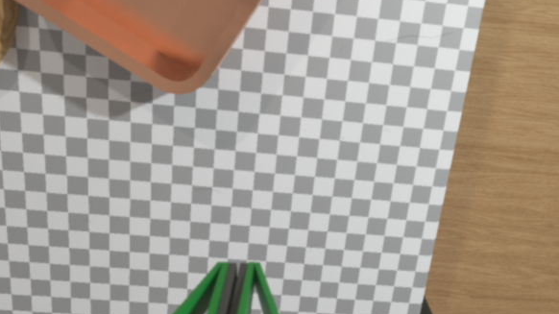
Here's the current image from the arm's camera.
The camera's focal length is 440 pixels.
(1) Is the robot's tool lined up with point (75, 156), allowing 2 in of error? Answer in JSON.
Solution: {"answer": false}
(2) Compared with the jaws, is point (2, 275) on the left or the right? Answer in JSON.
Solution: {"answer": "left"}
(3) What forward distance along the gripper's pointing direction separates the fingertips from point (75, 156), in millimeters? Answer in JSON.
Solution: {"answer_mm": 118}
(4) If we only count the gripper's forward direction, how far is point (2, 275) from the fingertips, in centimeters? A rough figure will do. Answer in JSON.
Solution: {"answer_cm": 12}
